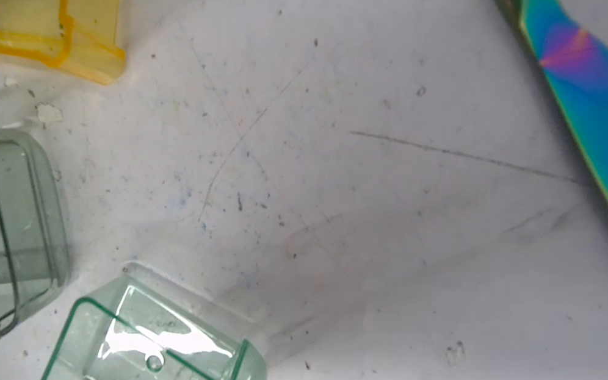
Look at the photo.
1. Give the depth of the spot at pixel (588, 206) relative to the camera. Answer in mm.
Close to 134 millimeters.
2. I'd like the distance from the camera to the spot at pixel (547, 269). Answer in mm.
Its depth is about 136 millimeters.
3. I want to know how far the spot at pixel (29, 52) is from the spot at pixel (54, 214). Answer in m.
The distance is about 0.054 meters.
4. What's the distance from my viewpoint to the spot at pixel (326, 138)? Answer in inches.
Depth: 5.0 inches.
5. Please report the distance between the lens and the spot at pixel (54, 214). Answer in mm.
Roughly 123 millimeters from the viewpoint.
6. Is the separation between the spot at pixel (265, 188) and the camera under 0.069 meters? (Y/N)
N.
